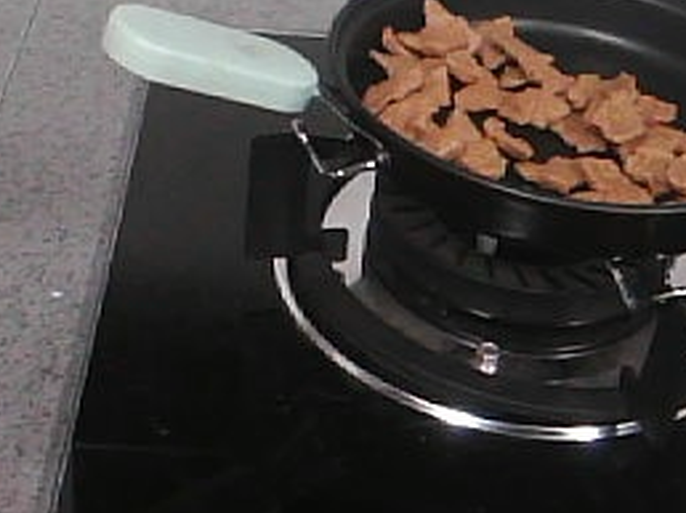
1. Need depth of the spot at column 437, row 418 from the camera. (in centimetres)
41.9
2. What distance separates the spot at column 578, row 118 from the camera? (in centimetres)
44.0
3. Distance of the spot at column 674, row 354 from the lens? (in centimetres)
39.2
4. From where this photo was taken, how far away is the spot at column 222, row 469? (in centimetres)
40.0
5. I'd like the distance from the camera to the spot at column 269, row 187. (in centimetres)
43.9
6. How far away from the viewer does the spot at column 19, row 314 sit? (in centimetres)
45.3
